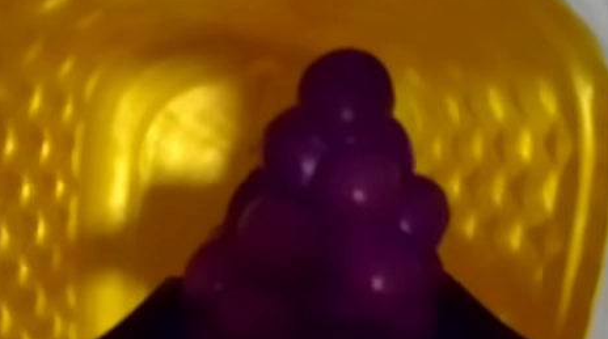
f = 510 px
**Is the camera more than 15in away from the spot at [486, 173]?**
no

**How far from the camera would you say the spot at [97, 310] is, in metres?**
0.188

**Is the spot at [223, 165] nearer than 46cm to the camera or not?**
yes

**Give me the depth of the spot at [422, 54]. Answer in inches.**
6.6

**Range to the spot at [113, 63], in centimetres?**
16.7

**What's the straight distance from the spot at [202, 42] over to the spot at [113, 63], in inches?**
1.3

